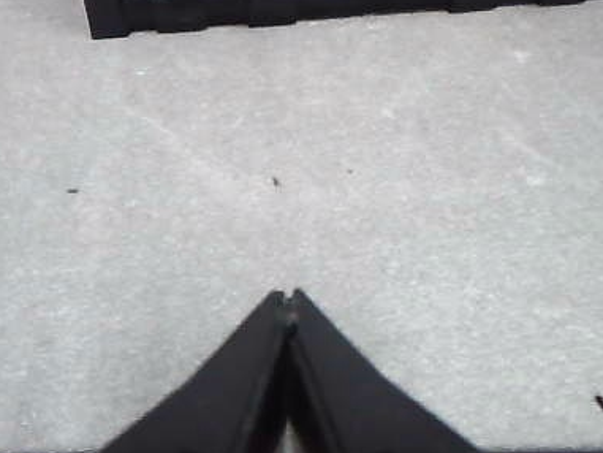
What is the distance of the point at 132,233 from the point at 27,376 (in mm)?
57

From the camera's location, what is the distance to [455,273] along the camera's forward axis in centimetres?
23.4

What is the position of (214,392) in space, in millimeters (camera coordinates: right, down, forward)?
(-11, 21, 94)

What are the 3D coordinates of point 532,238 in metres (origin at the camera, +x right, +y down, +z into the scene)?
(0.078, 0.004, 0.245)

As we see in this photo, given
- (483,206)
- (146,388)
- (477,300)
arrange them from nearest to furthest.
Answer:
(146,388)
(477,300)
(483,206)

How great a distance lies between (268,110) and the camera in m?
0.288

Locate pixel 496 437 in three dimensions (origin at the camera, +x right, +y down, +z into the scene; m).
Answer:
(0.052, 0.056, 0.198)

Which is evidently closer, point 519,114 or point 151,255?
point 151,255

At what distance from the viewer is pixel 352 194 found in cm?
25.7

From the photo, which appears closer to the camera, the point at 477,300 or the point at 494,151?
the point at 477,300

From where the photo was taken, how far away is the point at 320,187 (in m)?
0.259

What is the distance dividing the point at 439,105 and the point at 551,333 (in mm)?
109

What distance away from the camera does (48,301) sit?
8.81 inches

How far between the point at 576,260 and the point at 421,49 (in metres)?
0.125

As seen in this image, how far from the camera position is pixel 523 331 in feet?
0.722

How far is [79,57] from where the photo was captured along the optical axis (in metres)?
0.309

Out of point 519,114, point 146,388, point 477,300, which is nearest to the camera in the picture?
point 146,388

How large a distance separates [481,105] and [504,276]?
0.088 m

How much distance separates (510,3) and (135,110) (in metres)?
0.187

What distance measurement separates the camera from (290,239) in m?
0.242

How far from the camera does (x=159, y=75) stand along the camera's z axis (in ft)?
0.989

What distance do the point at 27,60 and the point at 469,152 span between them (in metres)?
0.191

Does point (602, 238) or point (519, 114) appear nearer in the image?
point (602, 238)
